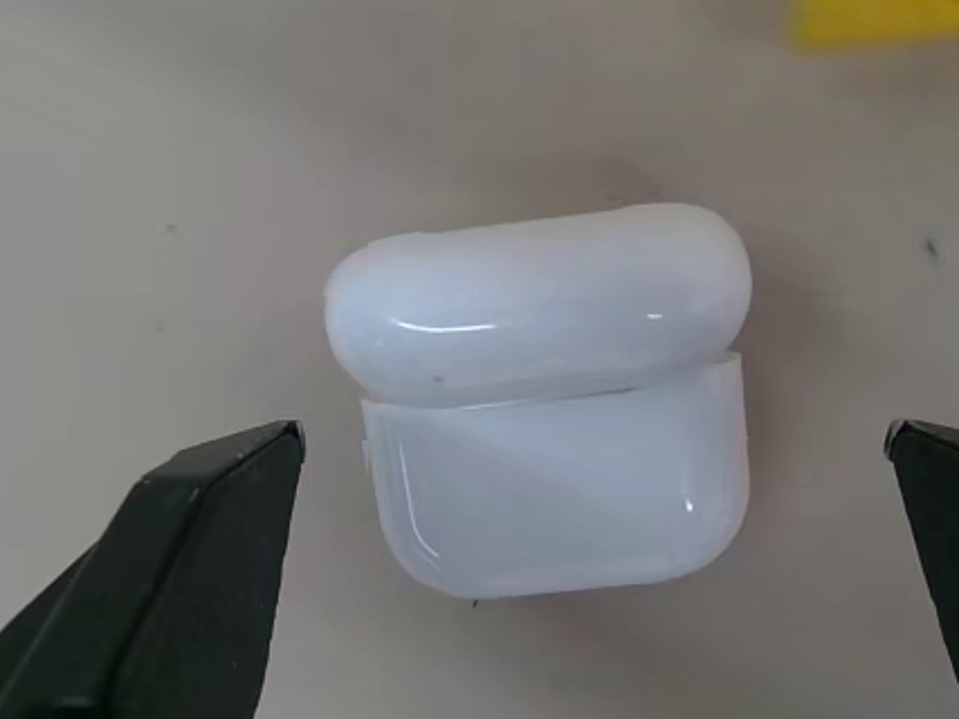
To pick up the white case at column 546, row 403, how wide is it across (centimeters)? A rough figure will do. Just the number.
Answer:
5
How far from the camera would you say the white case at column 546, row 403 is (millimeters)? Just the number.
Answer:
110
